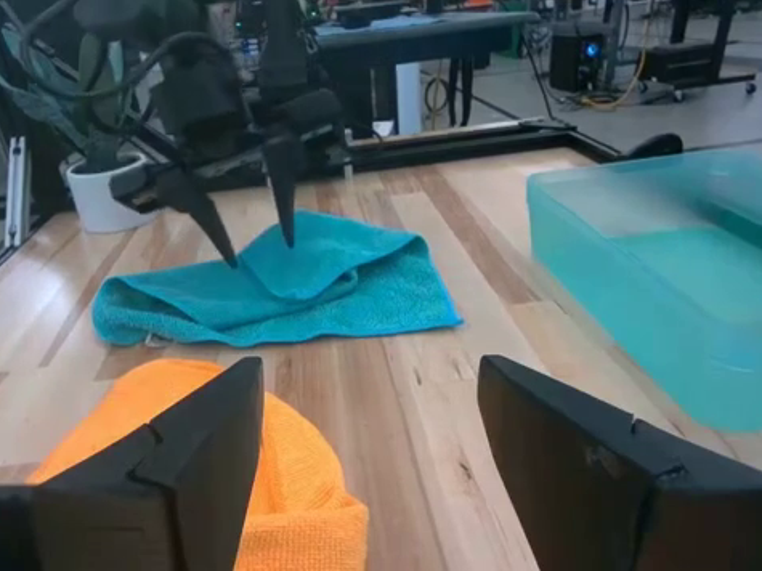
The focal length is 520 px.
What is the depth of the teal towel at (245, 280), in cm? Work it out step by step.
Real span ≈ 27.7 cm
Opposite edges: (99, 293), (431, 265)
Span in the image = √((431 − 99)² + (293 − 265)²) = 333 px
Depth = focal length × real span ÷ span in the image = 520 × 27.7 ÷ 333 = 43.3 cm
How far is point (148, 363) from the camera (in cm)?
36.4
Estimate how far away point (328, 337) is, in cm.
39.0
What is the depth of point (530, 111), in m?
4.319
